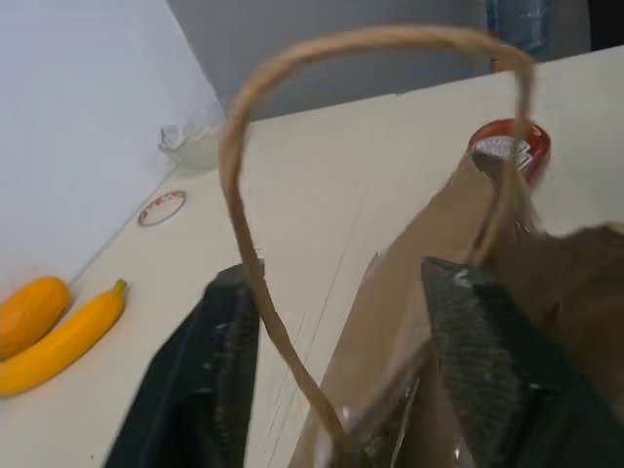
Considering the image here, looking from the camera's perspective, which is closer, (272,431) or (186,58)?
(272,431)

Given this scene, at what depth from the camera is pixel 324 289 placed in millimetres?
361

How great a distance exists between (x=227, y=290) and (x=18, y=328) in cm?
50.6

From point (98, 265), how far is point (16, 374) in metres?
0.200

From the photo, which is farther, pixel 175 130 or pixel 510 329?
pixel 175 130

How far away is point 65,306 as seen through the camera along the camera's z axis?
0.508 m

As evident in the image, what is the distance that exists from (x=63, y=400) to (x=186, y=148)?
424 mm

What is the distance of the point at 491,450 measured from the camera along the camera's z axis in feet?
0.221

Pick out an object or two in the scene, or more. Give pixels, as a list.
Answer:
- cord handle (243,235)

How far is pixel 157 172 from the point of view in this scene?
2.355 feet

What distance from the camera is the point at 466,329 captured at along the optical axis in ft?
0.248

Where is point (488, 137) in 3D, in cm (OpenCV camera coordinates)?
(18.0, -10.2, 39.1)

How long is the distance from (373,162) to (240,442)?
1.462 ft

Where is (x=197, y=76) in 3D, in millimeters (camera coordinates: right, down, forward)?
(-236, -335, 795)

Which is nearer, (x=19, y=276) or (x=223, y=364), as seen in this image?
(x=223, y=364)

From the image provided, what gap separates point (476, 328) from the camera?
72 millimetres

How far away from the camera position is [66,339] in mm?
417

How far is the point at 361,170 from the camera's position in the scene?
0.486 m
